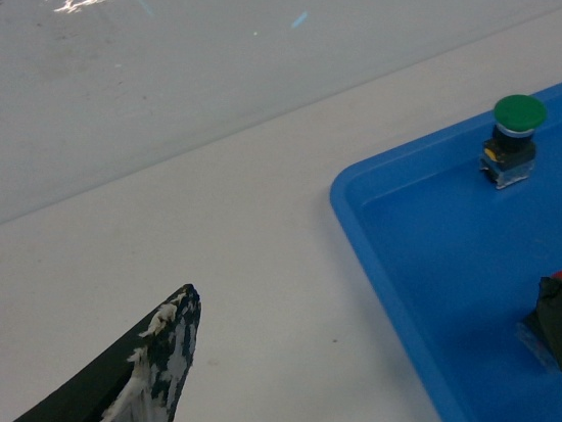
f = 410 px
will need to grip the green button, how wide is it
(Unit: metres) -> 0.038 m wide.
